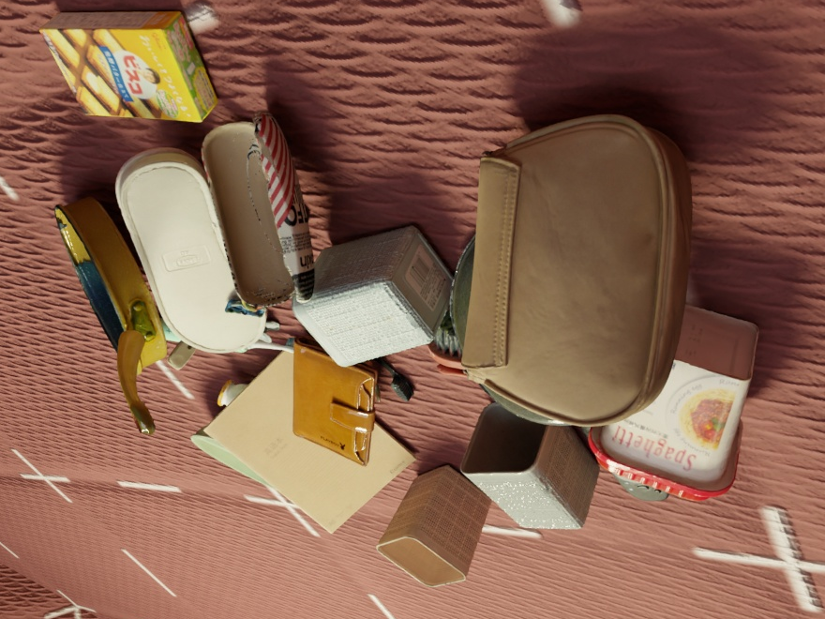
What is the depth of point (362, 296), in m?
0.731
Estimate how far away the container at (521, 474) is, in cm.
87.3
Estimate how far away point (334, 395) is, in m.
0.929
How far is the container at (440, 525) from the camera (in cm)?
103.0
